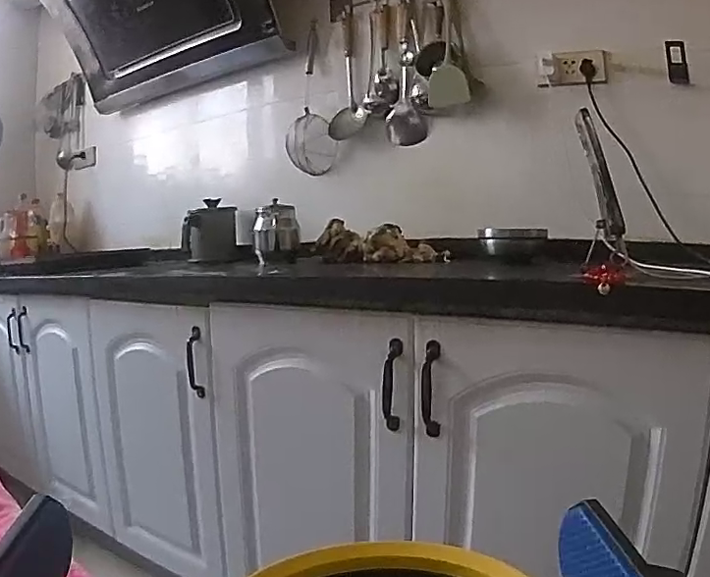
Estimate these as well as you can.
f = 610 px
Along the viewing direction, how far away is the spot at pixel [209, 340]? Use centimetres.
102.0
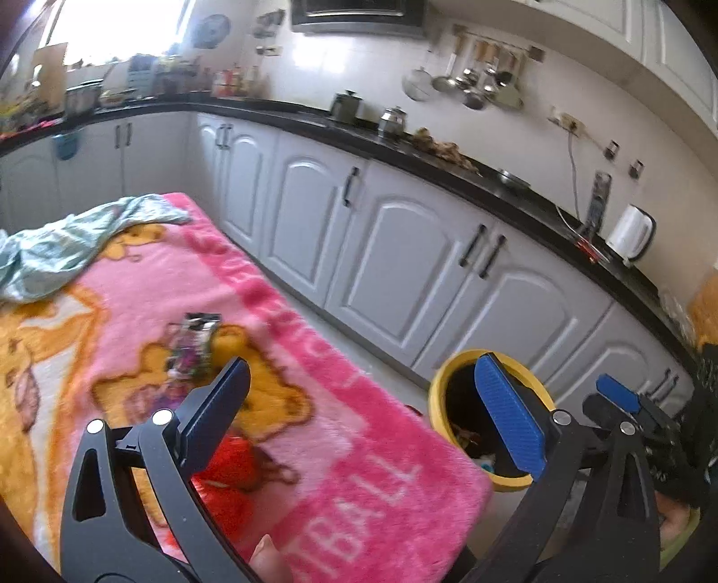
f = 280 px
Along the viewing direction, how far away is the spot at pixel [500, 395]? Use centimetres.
8.9
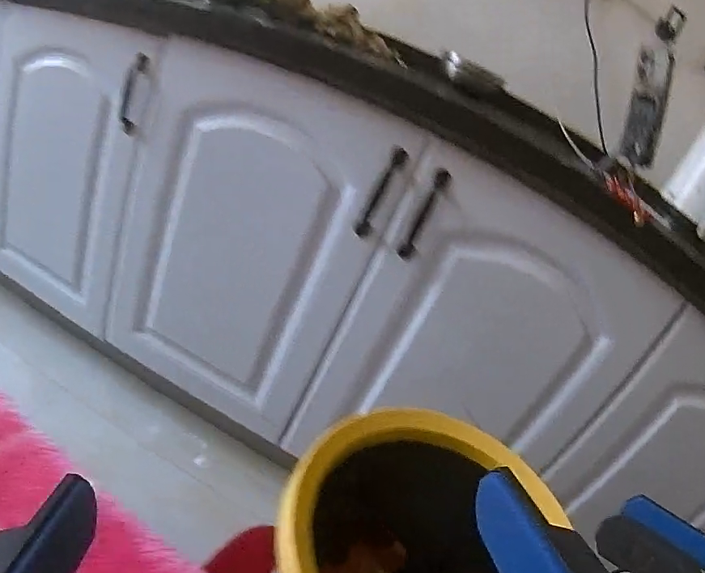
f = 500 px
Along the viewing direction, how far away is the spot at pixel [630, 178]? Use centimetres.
60.6
